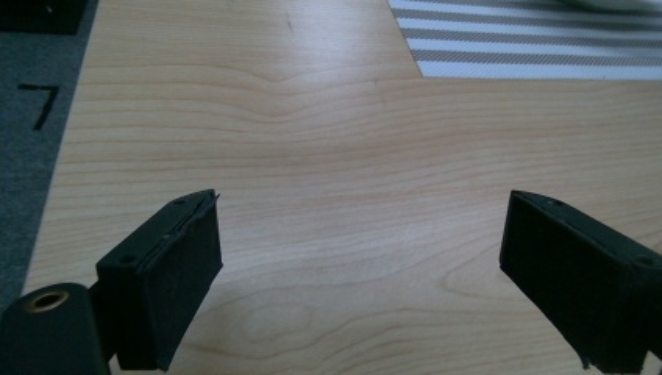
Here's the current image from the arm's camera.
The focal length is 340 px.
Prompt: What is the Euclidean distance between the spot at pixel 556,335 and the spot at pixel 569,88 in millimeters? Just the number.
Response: 169

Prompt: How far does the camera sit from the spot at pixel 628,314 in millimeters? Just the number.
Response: 62

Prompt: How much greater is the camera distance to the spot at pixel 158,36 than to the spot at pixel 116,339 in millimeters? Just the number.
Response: 115

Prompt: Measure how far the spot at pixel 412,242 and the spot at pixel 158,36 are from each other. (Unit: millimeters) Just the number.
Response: 167

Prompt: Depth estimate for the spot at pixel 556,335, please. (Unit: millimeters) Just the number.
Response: 133

